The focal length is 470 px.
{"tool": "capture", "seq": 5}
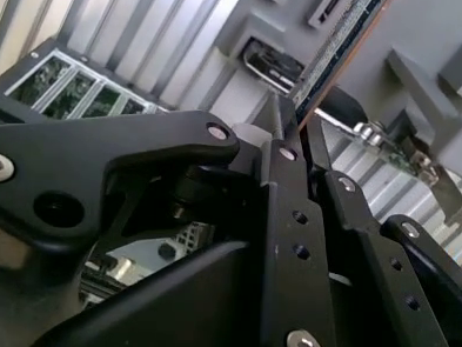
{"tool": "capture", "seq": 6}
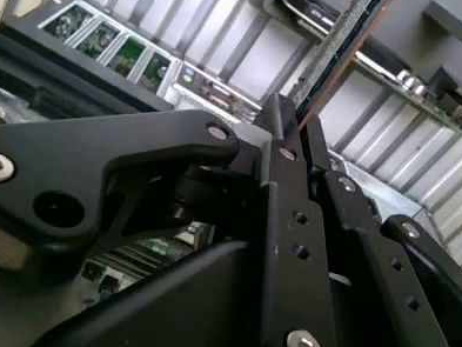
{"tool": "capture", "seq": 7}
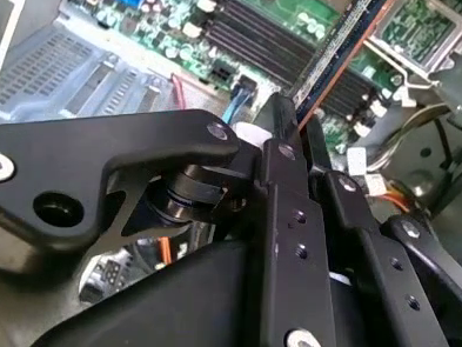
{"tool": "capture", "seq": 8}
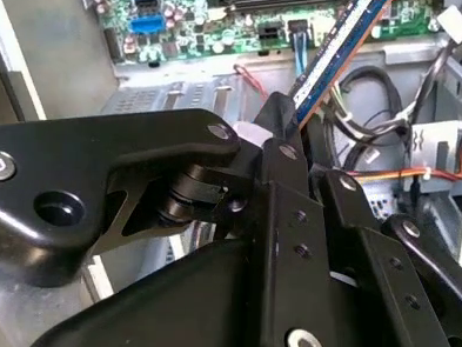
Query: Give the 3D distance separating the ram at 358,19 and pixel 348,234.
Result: The actual distance between the ram at 358,19 and pixel 348,234 is close to 6.8 centimeters.
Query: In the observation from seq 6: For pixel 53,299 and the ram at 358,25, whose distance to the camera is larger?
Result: Measured from the camera, the farther of pixel 53,299 and the ram at 358,25 is the ram at 358,25.
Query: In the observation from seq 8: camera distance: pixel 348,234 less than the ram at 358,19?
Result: yes
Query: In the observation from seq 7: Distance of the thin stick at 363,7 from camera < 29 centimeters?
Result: yes
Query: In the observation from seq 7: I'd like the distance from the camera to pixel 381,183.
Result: Pixel 381,183 sits 36.5 centimeters from the camera.
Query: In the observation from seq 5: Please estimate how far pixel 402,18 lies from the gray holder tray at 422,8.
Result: As the crow flies, pixel 402,18 to the gray holder tray at 422,8 is 1.5 centimeters.
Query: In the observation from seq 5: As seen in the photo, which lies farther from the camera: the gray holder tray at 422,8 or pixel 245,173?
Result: Of the gray holder tray at 422,8 and pixel 245,173, the one with the larger depth is the gray holder tray at 422,8.
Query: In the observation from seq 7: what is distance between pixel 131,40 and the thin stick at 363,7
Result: Going straight from pixel 131,40 to the thin stick at 363,7 covers 25.3 centimeters.
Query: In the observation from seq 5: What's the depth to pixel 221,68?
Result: The depth at pixel 221,68 is 36.1 centimeters.
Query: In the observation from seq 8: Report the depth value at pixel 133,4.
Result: The range from the camera to pixel 133,4 is 32.4 centimeters.
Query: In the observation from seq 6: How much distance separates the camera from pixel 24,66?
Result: The image puts pixel 24,66 at a depth of 21.7 centimeters.
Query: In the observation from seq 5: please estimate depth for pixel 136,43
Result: The distance between the camera and pixel 136,43 comes out to 35.2 centimeters.
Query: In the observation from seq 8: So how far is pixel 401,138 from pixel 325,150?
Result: Measured in 3D, the distance from pixel 401,138 to pixel 325,150 is 24.8 centimeters.
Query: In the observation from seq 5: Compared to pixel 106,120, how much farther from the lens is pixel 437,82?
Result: The depth gap between pixel 106,120 and the farther pixel 437,82 is 25.7 centimeters.
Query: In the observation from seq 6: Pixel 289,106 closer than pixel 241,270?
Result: no
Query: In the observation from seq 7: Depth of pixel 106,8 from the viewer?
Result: Along the camera's viewing axis, pixel 106,8 is 33.0 centimeters out.
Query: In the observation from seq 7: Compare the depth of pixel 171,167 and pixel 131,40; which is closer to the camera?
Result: Weighing pixel 171,167 against pixel 131,40 for camera distance, the nearer is pixel 171,167.
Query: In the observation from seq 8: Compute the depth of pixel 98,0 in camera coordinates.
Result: Measured from the camera, pixel 98,0 is 31.4 centimeters away.
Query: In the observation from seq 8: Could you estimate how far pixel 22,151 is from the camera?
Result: The z-distance from the camera to pixel 22,151 is 7.7 centimeters.
